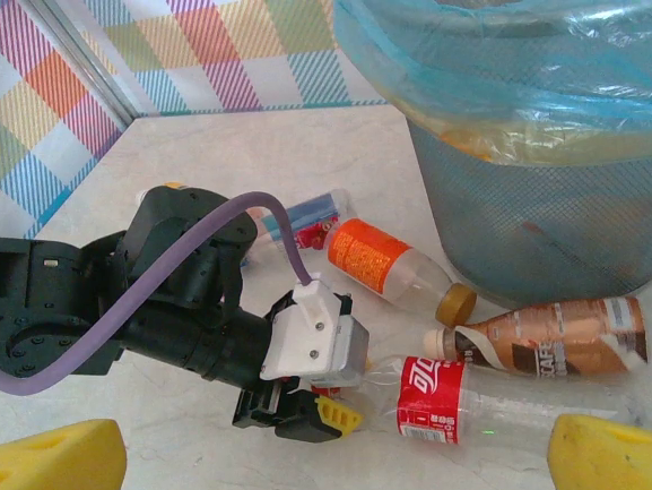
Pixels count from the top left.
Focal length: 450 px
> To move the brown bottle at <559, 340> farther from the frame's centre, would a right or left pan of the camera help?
left
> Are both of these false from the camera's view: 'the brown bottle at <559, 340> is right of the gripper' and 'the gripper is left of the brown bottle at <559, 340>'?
no
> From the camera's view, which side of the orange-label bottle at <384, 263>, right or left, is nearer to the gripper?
left
